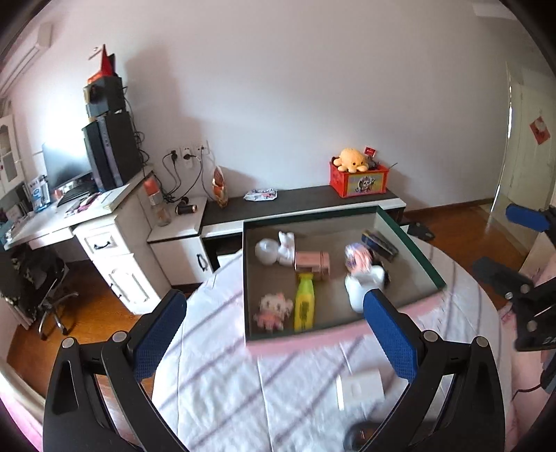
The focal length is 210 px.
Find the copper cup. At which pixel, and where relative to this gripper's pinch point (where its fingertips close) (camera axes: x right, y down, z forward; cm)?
[313, 263], offset (5.9, 1.5, 17.7)

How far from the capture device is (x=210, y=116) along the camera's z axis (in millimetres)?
1040

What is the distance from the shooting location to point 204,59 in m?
0.849

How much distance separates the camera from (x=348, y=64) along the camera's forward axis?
95.0 centimetres

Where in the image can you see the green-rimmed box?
(410, 245)

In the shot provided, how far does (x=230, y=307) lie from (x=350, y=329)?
175 millimetres

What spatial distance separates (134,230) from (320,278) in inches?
35.81

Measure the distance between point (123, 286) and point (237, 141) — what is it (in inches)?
40.70

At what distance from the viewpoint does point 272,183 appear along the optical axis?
1.321 m

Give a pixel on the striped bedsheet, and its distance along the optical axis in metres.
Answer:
(222, 379), 0.209 metres

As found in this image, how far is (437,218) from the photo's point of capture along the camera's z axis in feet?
5.304

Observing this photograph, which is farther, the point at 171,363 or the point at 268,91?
the point at 268,91

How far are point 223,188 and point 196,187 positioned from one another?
199 millimetres

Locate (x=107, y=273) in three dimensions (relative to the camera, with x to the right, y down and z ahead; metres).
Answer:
(-0.857, 0.233, 0.849)

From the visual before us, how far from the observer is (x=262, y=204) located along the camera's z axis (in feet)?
3.948

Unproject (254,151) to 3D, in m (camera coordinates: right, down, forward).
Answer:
(-0.110, -0.454, 1.193)

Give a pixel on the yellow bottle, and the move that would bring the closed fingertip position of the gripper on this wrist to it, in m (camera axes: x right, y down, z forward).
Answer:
(305,306), offset (0.044, 0.071, 0.146)

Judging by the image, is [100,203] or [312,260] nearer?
[312,260]

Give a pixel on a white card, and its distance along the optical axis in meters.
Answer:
(360,388), 0.171 meters

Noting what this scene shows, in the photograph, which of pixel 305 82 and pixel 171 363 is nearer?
pixel 171 363

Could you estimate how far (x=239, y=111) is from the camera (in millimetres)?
1053

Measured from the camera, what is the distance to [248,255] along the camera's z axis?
352 mm
